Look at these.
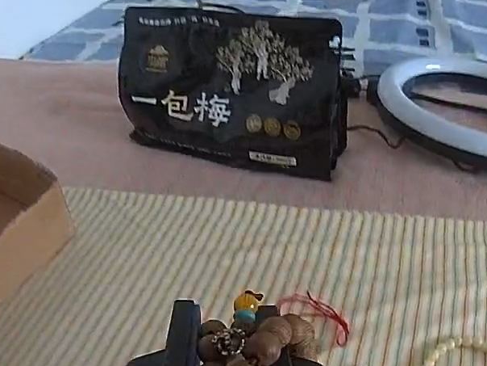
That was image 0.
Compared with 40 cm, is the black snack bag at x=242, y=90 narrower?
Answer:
yes
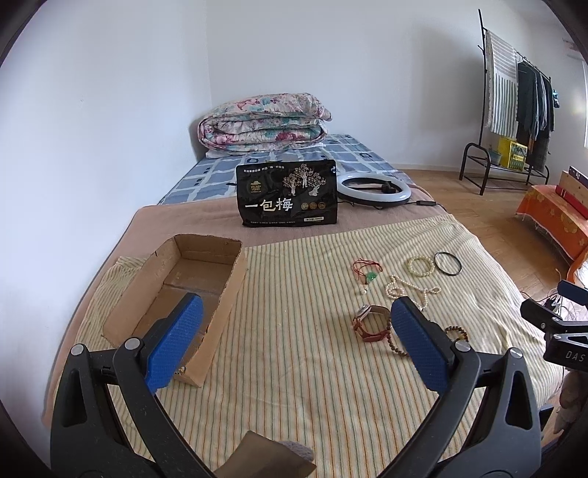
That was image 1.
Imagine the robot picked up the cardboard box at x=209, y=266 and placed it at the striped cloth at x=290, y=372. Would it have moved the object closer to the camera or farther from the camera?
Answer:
closer
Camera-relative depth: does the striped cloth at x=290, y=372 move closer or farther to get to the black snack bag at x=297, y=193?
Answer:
farther
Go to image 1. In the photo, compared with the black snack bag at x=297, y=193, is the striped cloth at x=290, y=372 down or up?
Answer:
down
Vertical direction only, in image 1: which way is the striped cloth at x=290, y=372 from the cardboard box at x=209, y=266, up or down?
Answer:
down
